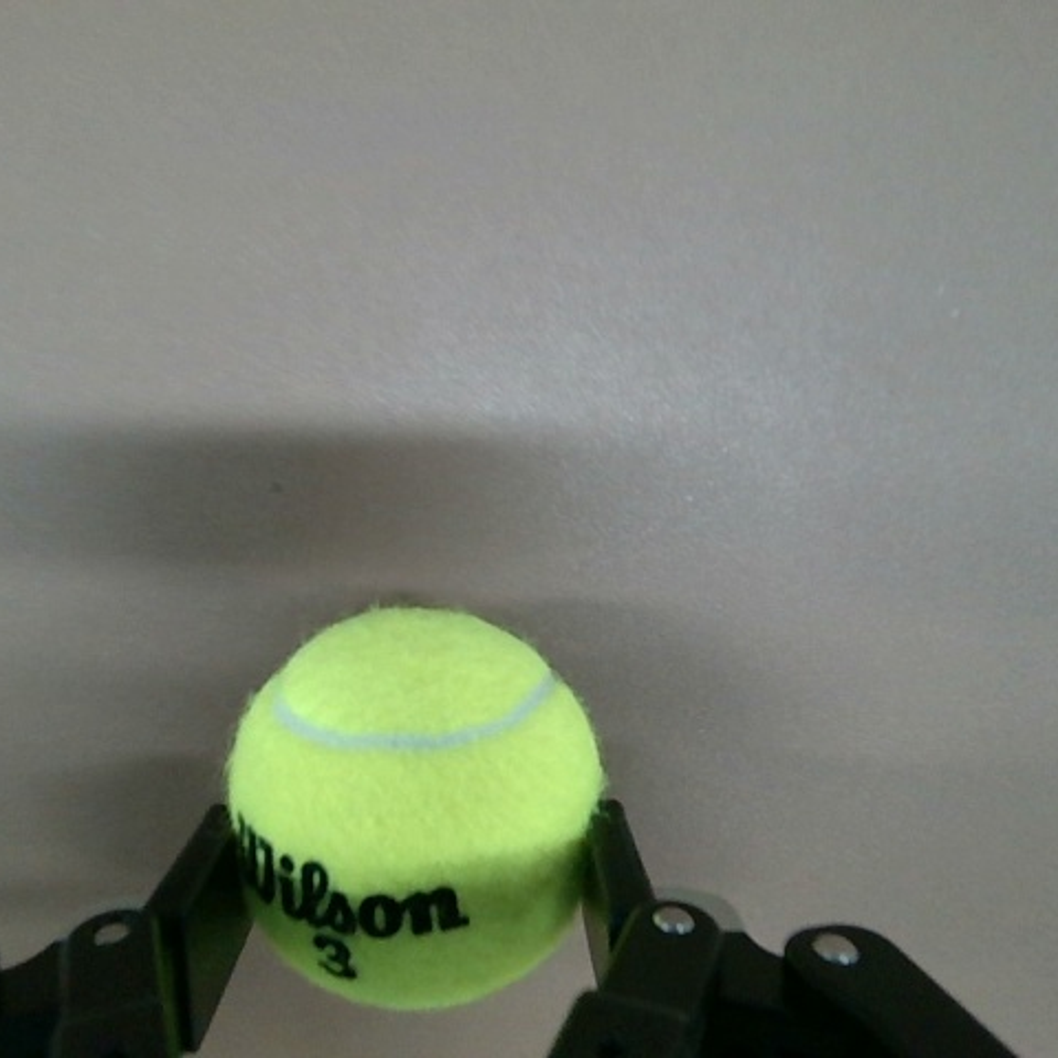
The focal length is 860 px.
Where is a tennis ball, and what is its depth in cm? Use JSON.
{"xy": [415, 781], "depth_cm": 12.3}
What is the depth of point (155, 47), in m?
0.176
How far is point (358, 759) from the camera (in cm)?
12.5
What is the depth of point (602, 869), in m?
0.130
